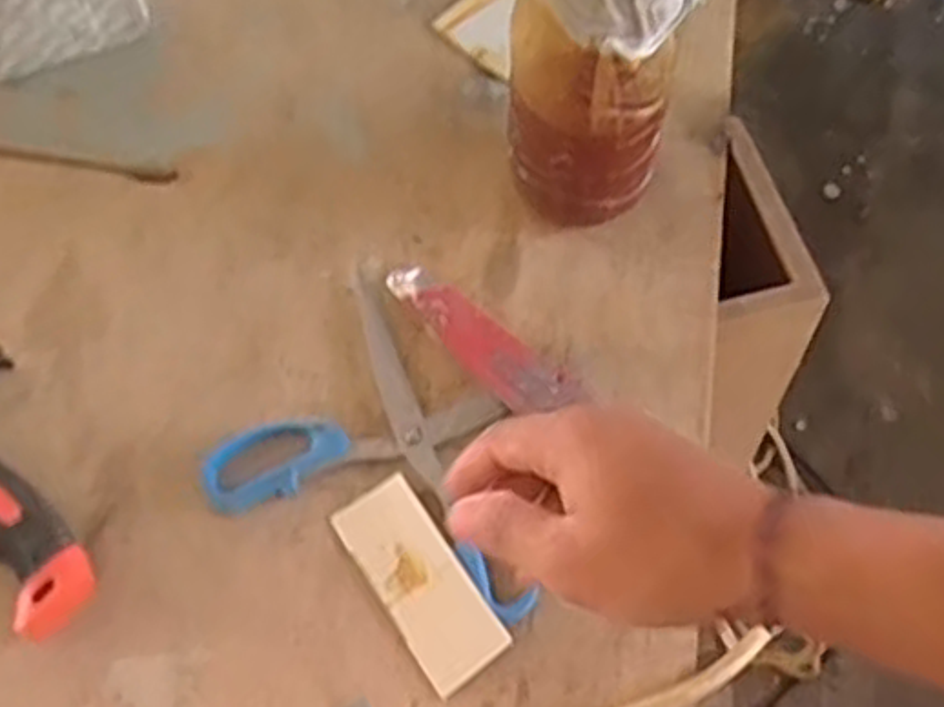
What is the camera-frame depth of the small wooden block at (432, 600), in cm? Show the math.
Opposite edges: (361, 495), (480, 672)
True span across the view ≈ 10.0 cm
Apparent span = sqrt((480 - 361)^2 + (672 - 495)^2) = 213 px
Focal length ≈ 1110 px
Distance from the camera = focal length * true span / apparent span = 1110 * 10.0 / 213 = 52.1 cm
